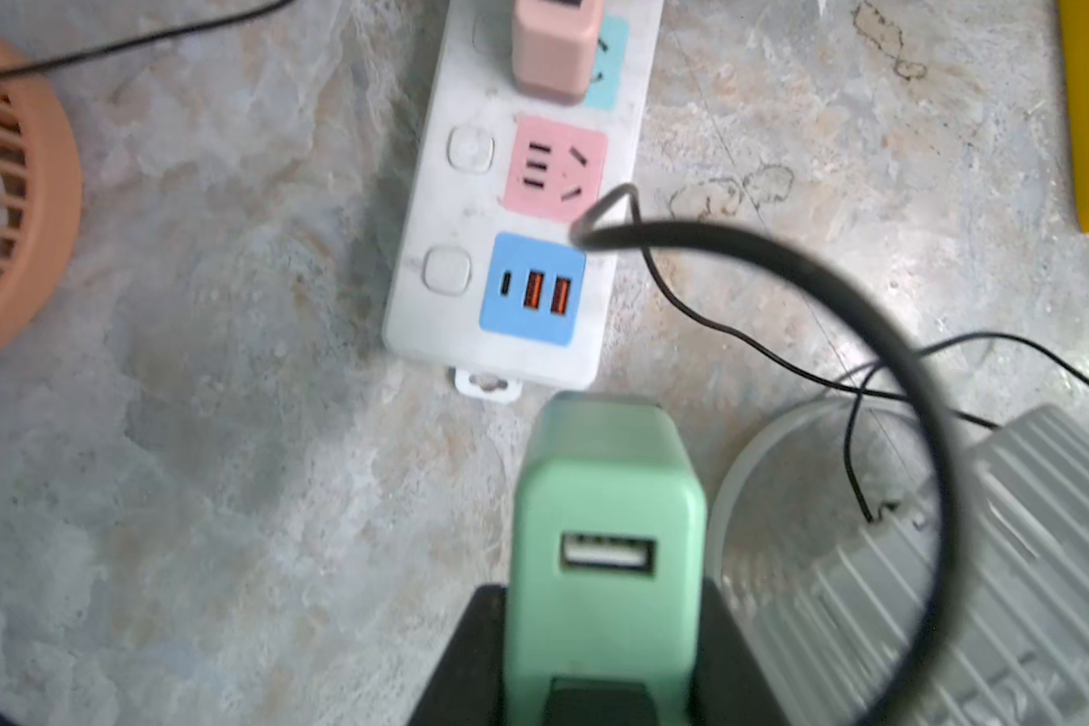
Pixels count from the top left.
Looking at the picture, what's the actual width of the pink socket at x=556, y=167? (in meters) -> 0.033 meters.
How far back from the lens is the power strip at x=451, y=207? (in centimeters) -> 19.2 centimeters.
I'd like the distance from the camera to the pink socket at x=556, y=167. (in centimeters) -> 19.8 centimeters.
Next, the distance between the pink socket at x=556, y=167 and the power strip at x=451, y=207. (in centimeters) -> 4.0 centimeters.
